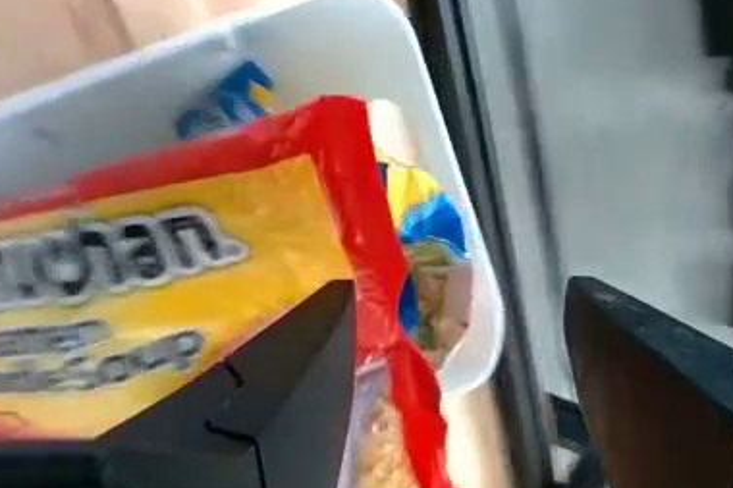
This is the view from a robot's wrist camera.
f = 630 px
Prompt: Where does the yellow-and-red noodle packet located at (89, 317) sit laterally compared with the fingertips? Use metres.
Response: left by 0.077 metres

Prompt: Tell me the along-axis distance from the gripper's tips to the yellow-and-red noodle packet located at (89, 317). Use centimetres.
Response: 1.5 centimetres

